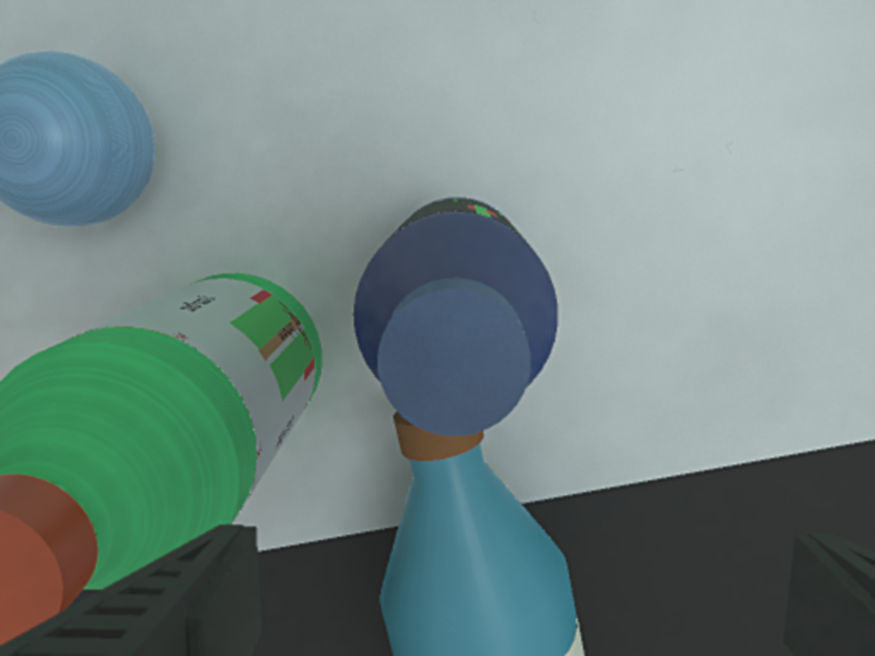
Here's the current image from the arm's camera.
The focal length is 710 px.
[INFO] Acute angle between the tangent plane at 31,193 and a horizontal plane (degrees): 36°
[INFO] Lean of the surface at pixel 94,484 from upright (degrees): 33°
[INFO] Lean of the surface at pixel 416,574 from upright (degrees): 44°
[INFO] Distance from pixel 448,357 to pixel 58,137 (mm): 151mm
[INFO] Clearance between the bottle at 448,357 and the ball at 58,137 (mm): 85mm
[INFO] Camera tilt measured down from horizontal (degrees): 77°
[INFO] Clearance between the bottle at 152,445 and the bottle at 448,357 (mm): 35mm
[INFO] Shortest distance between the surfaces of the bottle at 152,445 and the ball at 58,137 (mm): 32mm
